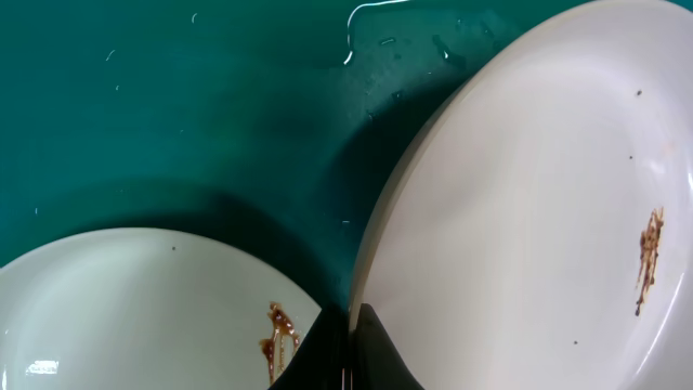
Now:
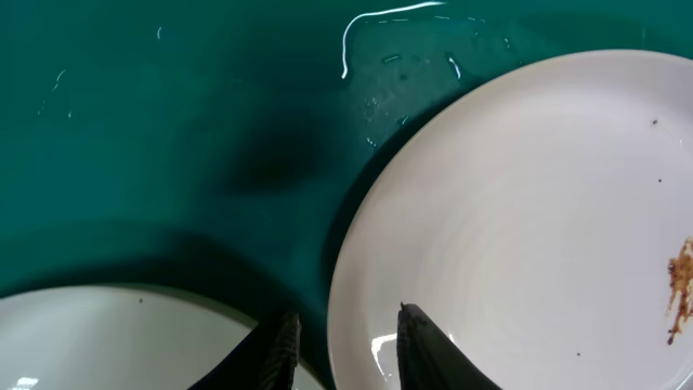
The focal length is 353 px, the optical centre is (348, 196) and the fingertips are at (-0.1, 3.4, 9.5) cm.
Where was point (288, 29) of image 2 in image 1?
[301, 16]
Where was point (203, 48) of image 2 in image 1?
[230, 32]
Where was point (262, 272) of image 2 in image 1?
[274, 222]
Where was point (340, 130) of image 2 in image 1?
[344, 102]
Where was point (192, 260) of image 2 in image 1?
[217, 213]
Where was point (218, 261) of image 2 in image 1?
[238, 214]
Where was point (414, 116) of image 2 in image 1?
[407, 90]
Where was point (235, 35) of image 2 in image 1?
[257, 21]
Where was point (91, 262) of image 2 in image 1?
[133, 213]
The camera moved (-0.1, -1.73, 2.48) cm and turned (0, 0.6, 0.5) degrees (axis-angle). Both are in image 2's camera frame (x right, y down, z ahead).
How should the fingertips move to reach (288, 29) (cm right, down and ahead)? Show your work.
Same point in image 1: (301, 16)
Lens distortion: small
Without the rotation = (301, 16) rotated by (0, -0.6, -0.5) degrees = (296, 16)
Shift in y = 16 - 29 = -13 px
Pixels from centre = 16 - 196 = -180 px
Depth = (focal length × move down - pixels from centre × move ahead) / shift = (353 × (-1.73) - (-180) × 2.48) / (-13) = (-610.69 - (-446.4)) / (-13) = -164.29 / (-13) = 12.6 cm
Right of the camera = (x - centre x) × depth / focal length = (288 - 348) × 12.6 / 353 = -2.1 cm
Down from the camera = (y - centre y) × depth / focal length = (29 - 196) × 12.6 / 353 = -6.0 cm
Offset = (right, down, depth) - fingertips = (-2.1, -6.0, 12.6) - (-0.1, 3.4, 9.5) = (-2.0, -9.4, 3.1) cm
Is that point where the fingertips would close? no
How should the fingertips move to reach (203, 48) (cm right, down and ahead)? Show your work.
Same point in image 1: (230, 32)
Lens distortion: small
Without the rotation = (230, 32) rotated by (0, -0.6, -0.5) degrees = (224, 32)
Shift in x = 224 - 203 = 21 px
Pixels from centre = 224 - 348 = -124 px
Depth = (focal length × move right - pixels from centre × move ahead) / shift = (353 × (-0.1) - (-124) × 2.48) / 21 = (-35.3 - (-307.52)) / 21 = 272.22 / 21 = 13.0 cm
Right of the camera = (x - centre x) × depth / focal length = (203 - 348) × 13.0 / 353 = -5.3 cm
Down from the camera = (y - centre y) × depth / focal length = (48 - 196) × 13.0 / 353 = -5.5 cm
Offset = (right, down, depth) - fingertips = (-5.3, -5.5, 13.0) - (-0.1, 3.4, 9.5) = (-5.2, -8.9, 3.5) cm
Is that point where the fingertips would close? no
